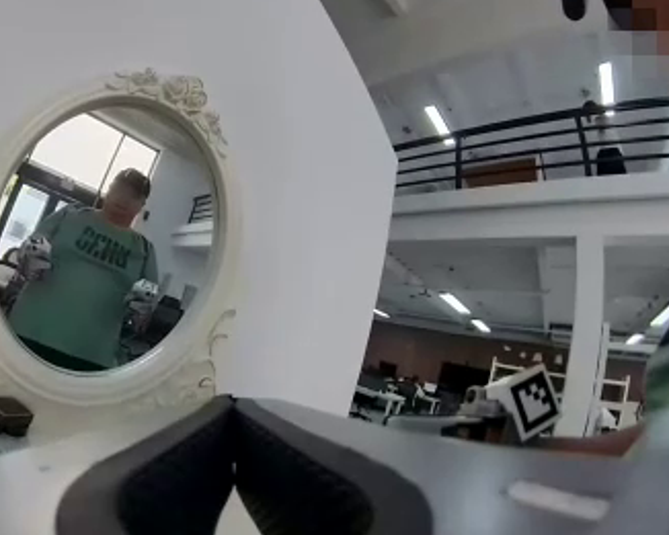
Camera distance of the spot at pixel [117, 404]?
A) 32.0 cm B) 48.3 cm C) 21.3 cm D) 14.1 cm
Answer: B
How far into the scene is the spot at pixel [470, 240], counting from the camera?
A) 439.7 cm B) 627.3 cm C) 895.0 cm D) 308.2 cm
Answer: D
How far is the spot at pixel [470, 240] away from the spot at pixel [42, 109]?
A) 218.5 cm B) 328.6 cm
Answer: B
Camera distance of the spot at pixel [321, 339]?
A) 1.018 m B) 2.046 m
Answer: A
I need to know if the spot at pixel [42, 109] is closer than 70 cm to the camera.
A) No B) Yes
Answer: B
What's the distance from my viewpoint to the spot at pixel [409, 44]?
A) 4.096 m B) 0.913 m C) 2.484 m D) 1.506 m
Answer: A
